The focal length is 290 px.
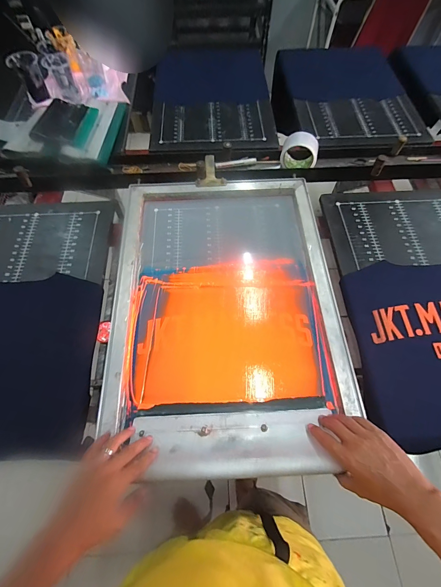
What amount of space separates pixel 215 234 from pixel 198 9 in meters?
1.879

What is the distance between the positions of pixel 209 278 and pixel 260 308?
135 millimetres

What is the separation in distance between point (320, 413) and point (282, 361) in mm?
114

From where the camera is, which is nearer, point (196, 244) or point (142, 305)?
point (142, 305)

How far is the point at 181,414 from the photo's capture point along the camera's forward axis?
50.8 cm

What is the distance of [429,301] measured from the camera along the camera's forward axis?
2.048ft

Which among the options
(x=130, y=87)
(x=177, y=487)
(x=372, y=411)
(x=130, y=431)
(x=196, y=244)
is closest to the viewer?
(x=130, y=431)

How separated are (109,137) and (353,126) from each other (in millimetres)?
744

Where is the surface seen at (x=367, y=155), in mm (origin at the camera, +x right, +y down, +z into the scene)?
(418, -394, 818)

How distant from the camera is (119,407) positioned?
1.673 ft

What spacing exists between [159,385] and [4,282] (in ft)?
1.407

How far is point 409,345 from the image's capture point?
581 millimetres

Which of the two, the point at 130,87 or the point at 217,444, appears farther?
the point at 130,87

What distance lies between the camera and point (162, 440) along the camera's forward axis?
1.549 ft

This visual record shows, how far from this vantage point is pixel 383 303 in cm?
62.5

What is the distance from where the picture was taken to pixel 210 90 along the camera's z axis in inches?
37.94

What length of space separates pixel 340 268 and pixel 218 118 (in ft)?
2.055

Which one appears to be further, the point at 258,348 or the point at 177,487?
the point at 177,487

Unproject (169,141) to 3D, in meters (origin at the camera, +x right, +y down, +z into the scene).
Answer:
(-0.155, -0.460, 0.866)

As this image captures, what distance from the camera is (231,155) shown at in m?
0.806

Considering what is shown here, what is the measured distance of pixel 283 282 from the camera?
642 millimetres

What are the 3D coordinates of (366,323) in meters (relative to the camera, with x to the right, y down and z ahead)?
(0.308, 0.064, 0.607)

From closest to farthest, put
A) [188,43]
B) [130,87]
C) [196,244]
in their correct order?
[196,244]
[130,87]
[188,43]
